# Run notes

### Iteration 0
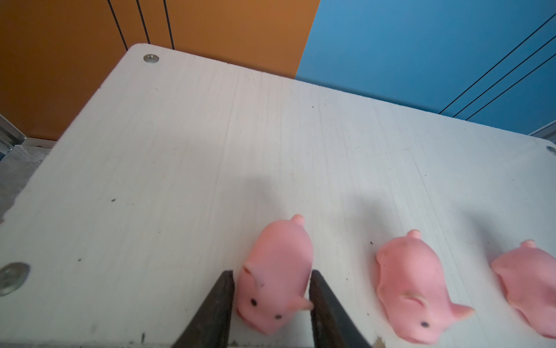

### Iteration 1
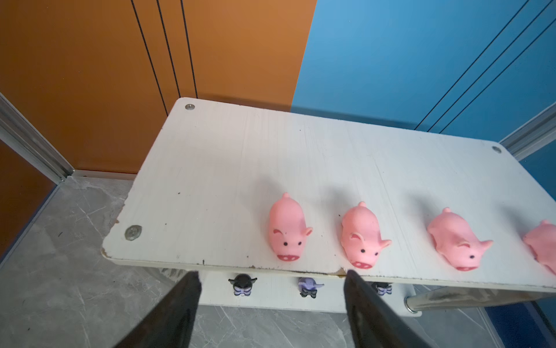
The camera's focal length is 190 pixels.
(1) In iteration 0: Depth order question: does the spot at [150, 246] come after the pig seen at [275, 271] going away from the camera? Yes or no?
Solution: yes
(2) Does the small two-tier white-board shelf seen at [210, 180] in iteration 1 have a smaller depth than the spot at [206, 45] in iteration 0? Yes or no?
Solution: yes
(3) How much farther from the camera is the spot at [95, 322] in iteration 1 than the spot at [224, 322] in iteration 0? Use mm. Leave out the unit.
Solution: 303
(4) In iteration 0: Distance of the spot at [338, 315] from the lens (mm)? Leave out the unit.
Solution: 65
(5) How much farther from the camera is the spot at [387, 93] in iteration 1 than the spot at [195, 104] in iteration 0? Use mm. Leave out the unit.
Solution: 255
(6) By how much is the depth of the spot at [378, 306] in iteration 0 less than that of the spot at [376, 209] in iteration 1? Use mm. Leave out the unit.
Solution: 95
